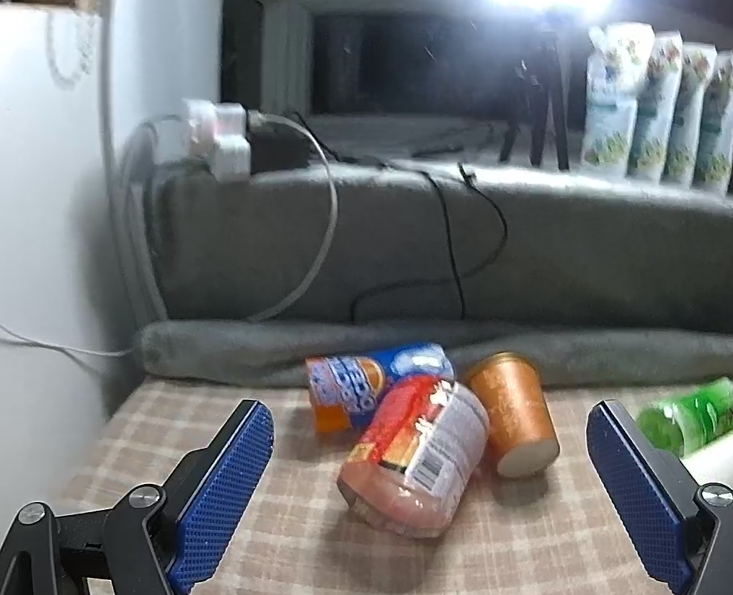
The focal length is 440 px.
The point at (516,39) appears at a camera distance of 96.7cm.
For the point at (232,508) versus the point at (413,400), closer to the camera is the point at (232,508).
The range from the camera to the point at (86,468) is 31.4cm.
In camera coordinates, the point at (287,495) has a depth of 30.9cm.
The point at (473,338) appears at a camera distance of 42.9cm.
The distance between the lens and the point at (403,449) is 25.7cm.
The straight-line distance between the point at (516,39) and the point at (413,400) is 105.9cm.
